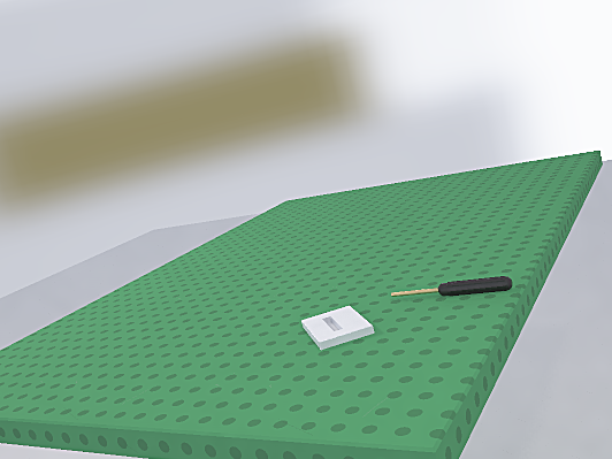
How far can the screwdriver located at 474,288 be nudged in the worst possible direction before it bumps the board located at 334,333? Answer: 4.5cm
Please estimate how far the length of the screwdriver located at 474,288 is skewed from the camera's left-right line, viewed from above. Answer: 22 deg
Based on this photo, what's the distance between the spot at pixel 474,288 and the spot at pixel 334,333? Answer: 14.9cm
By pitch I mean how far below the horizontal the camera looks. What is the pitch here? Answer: 11 deg
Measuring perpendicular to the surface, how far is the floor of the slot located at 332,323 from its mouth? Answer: 0.6cm
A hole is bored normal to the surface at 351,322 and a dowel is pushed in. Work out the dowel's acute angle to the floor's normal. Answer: 0 deg
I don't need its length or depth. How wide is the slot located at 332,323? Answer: 0.9cm
